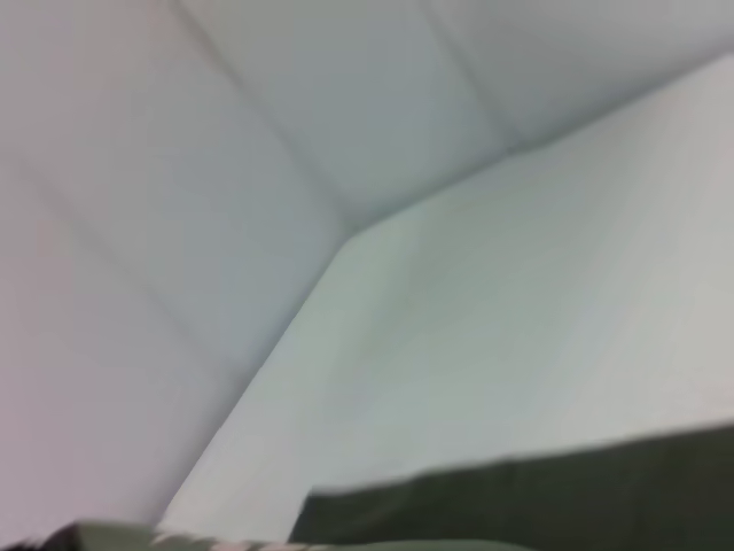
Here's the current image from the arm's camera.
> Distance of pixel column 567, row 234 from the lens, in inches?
30.0 in
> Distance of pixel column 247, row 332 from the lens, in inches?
44.2 in
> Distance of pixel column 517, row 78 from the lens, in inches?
37.0 in
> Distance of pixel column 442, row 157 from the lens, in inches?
42.5 in
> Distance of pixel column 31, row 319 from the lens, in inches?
35.7 in
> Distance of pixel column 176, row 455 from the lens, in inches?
39.4 in
